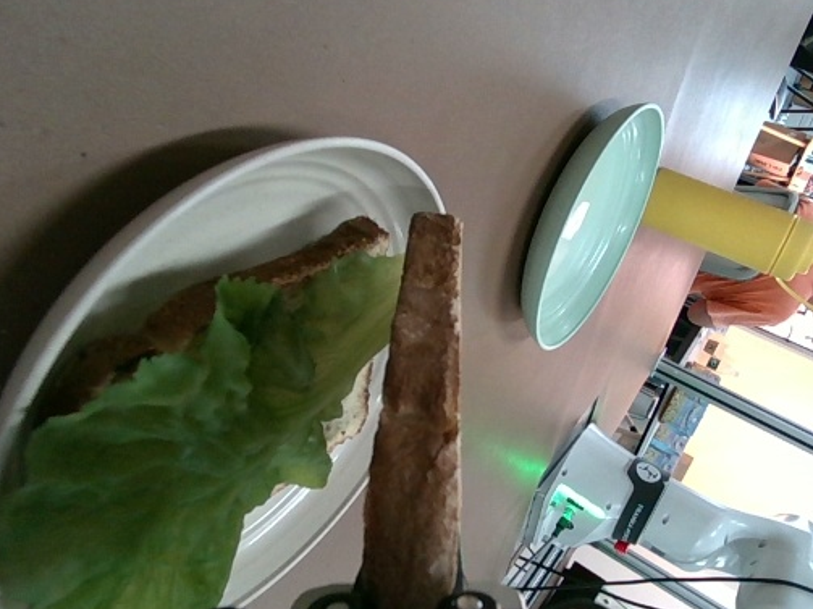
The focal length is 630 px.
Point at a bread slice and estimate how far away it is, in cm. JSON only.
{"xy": [411, 533], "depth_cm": 12.1}
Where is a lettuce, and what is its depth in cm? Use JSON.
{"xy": [117, 537], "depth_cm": 16.7}
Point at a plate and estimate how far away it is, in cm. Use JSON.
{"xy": [278, 197], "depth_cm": 20.5}
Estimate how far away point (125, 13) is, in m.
0.147
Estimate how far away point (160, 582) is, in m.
0.176
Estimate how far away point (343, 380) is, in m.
0.223
